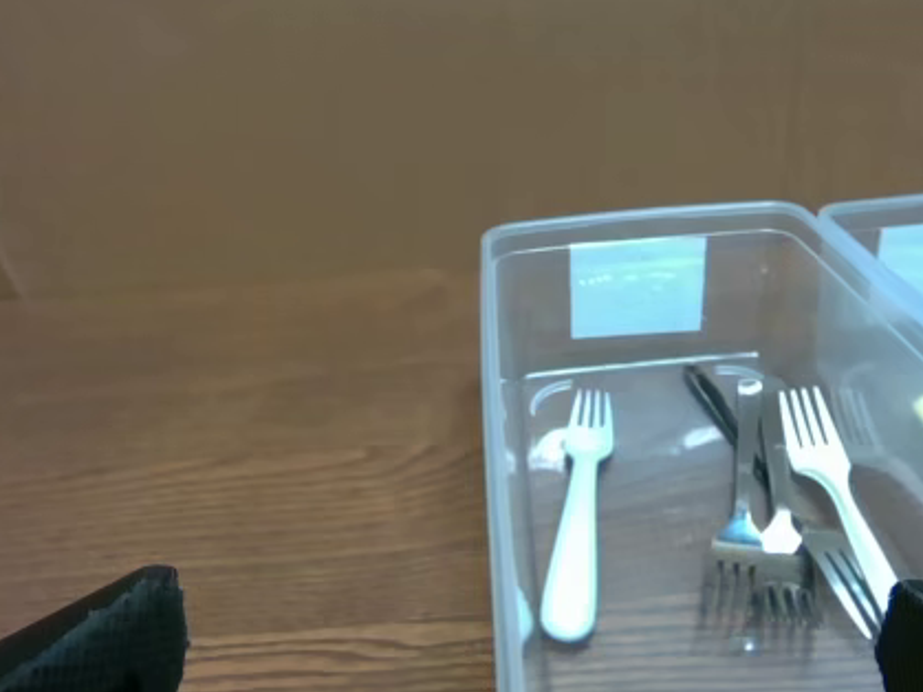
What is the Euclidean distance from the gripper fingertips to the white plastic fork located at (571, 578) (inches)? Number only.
8.5
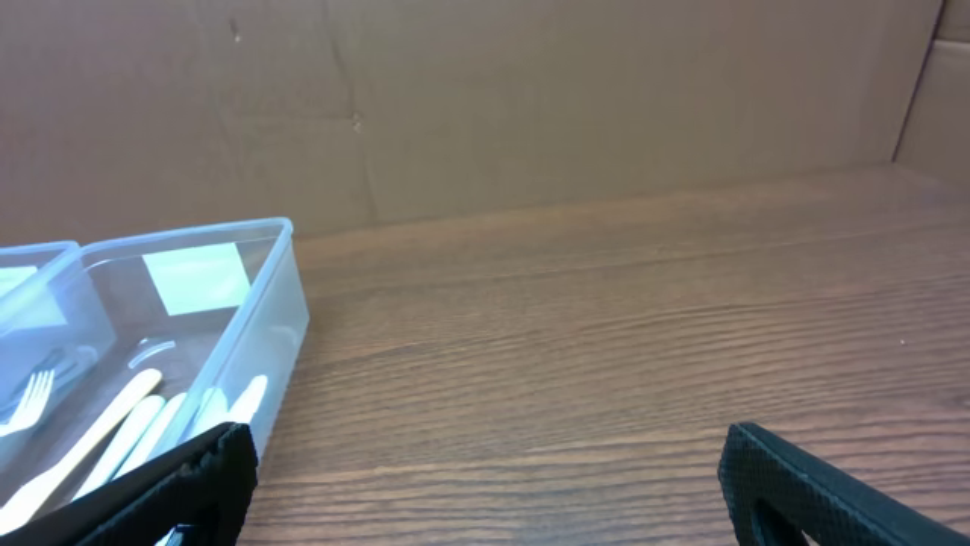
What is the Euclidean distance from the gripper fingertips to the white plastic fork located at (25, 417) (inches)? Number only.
17.4
